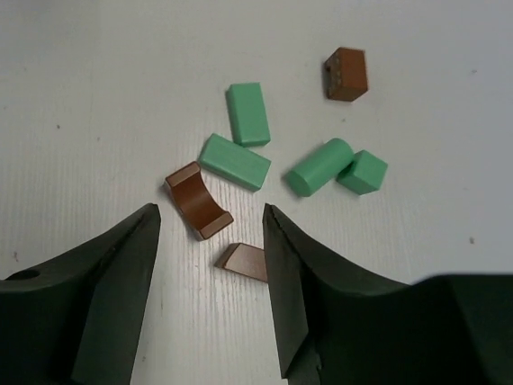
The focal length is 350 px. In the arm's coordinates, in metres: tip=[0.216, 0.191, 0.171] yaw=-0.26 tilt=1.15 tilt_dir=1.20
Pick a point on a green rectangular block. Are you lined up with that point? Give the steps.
Green rectangular block: pixel (229, 160)
Spot straight below the gripper: (172, 239)
Gap right in the image: about 0.046 m
Gap up in the image: about 0.069 m
Image right, in the arm's axes = (cos(yaw), sin(yaw)) = (cos(-0.26), sin(-0.26)) = (0.966, -0.257)
Image up, in the arm's axes = (-sin(yaw), cos(yaw)) = (0.257, 0.966)
Move = gap right * image right + gap up * image up = 0.046 * (0.966, -0.257) + 0.069 * (0.257, 0.966) = (0.062, 0.055) m
Goal = tip + move = (0.216, 0.191) + (0.062, 0.055) = (0.278, 0.246) m
Distance to move = sqrt(0.062^2 + 0.055^2) = 0.083 m
Lined up (within 0.02 m)? 0.083 >= 0.02, so no
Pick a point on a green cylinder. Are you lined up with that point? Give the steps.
Green cylinder: pixel (331, 157)
Spot straight below the gripper: (172, 239)
Gap right in the image: about 0.137 m
Gap up in the image: about 0.075 m
Image right, in the arm's axes = (cos(yaw), sin(yaw)) = (cos(-0.26), sin(-0.26)) = (0.966, -0.257)
Image up, in the arm's axes = (-sin(yaw), cos(yaw)) = (0.257, 0.966)
Move = gap right * image right + gap up * image up = 0.137 * (0.966, -0.257) + 0.075 * (0.257, 0.966) = (0.152, 0.037) m
Goal = tip + move = (0.216, 0.191) + (0.152, 0.037) = (0.368, 0.228) m
Distance to move = sqrt(0.152^2 + 0.037^2) = 0.156 m
Lined up (within 0.02 m)? 0.156 >= 0.02, so no
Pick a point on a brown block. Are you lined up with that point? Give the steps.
Brown block: pixel (346, 66)
Spot straight below the gripper: (172, 239)
Gap right in the image: about 0.159 m
Gap up in the image: about 0.170 m
Image right, in the arm's axes = (cos(yaw), sin(yaw)) = (cos(-0.26), sin(-0.26)) = (0.966, -0.257)
Image up, in the arm's axes = (-sin(yaw), cos(yaw)) = (0.257, 0.966)
Move = gap right * image right + gap up * image up = 0.159 * (0.966, -0.257) + 0.170 * (0.257, 0.966) = (0.197, 0.123) m
Goal = tip + move = (0.216, 0.191) + (0.197, 0.123) = (0.413, 0.314) m
Distance to move = sqrt(0.197^2 + 0.123^2) = 0.232 m
Lined up (within 0.02 m)? 0.232 >= 0.02, so no
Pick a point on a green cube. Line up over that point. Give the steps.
Green cube: pixel (362, 177)
Spot straight below the gripper: (172, 239)
Gap right in the image: about 0.167 m
Gap up in the image: about 0.058 m
Image right, in the arm's axes = (cos(yaw), sin(yaw)) = (cos(-0.26), sin(-0.26)) = (0.966, -0.257)
Image up, in the arm's axes = (-sin(yaw), cos(yaw)) = (0.257, 0.966)
Move = gap right * image right + gap up * image up = 0.167 * (0.966, -0.257) + 0.058 * (0.257, 0.966) = (0.176, 0.013) m
Goal = tip + move = (0.216, 0.191) + (0.176, 0.013) = (0.392, 0.204) m
Distance to move = sqrt(0.176^2 + 0.013^2) = 0.176 m
Lined up before moving (within 0.02 m)? 0.176 >= 0.02, so no
